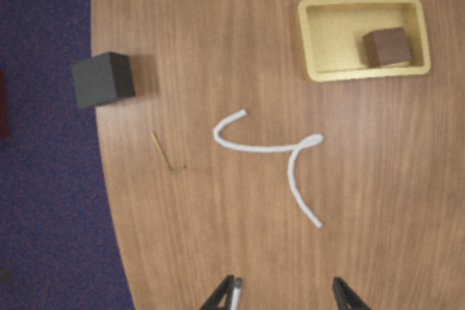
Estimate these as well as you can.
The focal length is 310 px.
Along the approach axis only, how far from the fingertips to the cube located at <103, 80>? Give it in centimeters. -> 17.2 centimeters
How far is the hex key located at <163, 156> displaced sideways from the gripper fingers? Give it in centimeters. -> 13.3 centimeters left
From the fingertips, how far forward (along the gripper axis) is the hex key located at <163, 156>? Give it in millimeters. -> 222 millimeters
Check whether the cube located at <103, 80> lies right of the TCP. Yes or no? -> no
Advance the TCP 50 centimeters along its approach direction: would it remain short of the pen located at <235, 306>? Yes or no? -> no
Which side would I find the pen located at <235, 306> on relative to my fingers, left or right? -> left
